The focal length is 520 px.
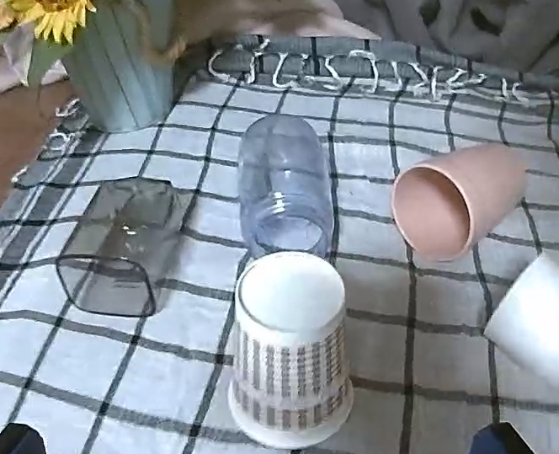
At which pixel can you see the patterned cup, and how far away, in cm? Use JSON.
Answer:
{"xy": [291, 354], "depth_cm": 22.4}

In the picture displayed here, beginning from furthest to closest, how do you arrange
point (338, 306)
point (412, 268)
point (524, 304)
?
point (412, 268) → point (524, 304) → point (338, 306)

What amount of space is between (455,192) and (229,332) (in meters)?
0.20

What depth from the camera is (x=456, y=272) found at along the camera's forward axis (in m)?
0.36

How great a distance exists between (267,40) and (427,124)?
210 millimetres

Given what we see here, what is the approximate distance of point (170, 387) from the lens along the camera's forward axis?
29.7cm

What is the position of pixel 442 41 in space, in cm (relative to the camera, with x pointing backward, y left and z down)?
(-55.6, -18.9, -21.8)

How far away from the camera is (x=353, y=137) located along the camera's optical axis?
48.8 centimetres

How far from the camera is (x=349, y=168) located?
1.524 feet

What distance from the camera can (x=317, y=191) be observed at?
13.89 inches

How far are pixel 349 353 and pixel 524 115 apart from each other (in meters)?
0.39

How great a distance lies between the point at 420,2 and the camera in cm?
52.0

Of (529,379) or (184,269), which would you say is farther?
(184,269)

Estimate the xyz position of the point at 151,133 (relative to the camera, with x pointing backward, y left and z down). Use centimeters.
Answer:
(-52.0, 13.2, -9.8)

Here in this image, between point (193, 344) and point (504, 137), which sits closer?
point (193, 344)

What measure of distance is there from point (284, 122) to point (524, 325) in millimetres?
232

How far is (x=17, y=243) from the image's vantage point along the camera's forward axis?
0.40 meters

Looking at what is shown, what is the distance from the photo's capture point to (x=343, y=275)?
36.2 cm
